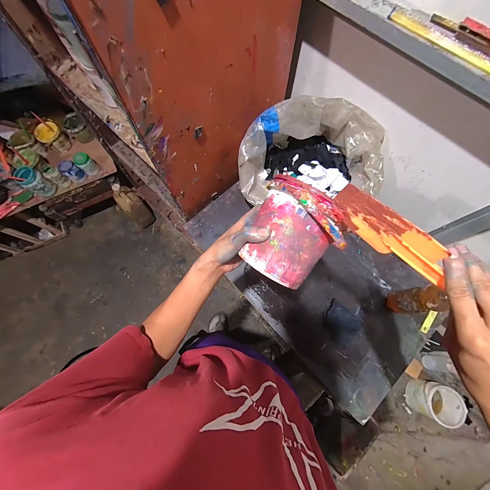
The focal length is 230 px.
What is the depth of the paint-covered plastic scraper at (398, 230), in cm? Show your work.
Endpoints: (334, 198), (442, 271)
Actual span ≈ 14.1 cm
Apparent span = √((442 - 334)² + (271 - 198)²) = 130 px
Depth = focal length × actual span / apparent span = 230 × 14.1 / 130 = 24.9 cm
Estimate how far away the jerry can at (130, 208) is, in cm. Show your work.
Endpoints: (112, 185), (151, 224)
Actual span ≈ 37.5 cm
Apparent span = √((151 - 112)² + (224 - 185)²) = 55 px
Depth = focal length × actual span / apparent span = 230 × 37.5 / 55 = 156.8 cm
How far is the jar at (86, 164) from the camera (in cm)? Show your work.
Endpoints: (74, 153), (97, 173)
Actual span ≈ 17.5 cm
Apparent span = √((97 - 74)² + (173 - 153)²) = 30 px
Depth = focal length × actual span / apparent span = 230 × 17.5 / 30 = 134.2 cm
